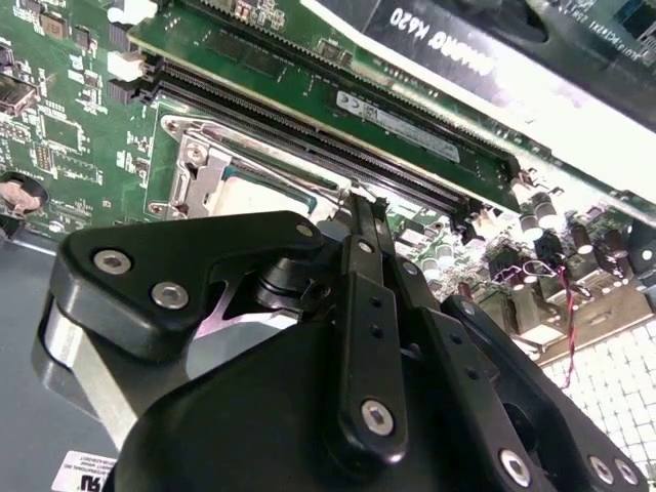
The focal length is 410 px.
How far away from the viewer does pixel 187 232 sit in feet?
0.291

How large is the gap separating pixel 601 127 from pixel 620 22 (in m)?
0.076

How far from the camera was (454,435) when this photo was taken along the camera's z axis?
7.2cm

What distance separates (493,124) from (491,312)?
0.565 ft

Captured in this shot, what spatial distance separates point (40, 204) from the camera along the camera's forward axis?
20.7 centimetres

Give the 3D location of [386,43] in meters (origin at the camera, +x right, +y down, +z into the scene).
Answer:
(0.010, -0.032, 0.065)

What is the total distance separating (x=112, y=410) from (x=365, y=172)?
0.128 meters

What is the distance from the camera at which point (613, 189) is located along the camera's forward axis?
0.082 metres

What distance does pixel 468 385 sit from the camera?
0.078 metres

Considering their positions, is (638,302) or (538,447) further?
(638,302)

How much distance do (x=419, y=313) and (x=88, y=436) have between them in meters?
0.184

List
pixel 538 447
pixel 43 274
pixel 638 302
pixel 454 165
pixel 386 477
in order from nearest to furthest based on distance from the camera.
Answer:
pixel 386 477 → pixel 538 447 → pixel 454 165 → pixel 638 302 → pixel 43 274

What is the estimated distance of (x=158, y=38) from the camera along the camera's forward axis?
0.111 metres

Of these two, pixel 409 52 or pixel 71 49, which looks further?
pixel 71 49

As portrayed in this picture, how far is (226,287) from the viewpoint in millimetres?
95

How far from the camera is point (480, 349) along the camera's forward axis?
0.358 ft

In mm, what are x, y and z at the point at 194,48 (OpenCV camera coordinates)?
(-38, -56, 115)

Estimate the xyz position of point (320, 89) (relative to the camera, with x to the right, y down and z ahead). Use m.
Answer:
(-0.002, -0.050, 0.130)

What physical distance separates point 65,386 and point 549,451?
0.328ft

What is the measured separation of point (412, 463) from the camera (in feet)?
0.217

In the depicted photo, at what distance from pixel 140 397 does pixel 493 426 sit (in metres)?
0.060

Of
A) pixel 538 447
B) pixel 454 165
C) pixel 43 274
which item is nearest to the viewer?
pixel 538 447

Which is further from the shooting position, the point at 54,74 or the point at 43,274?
the point at 43,274
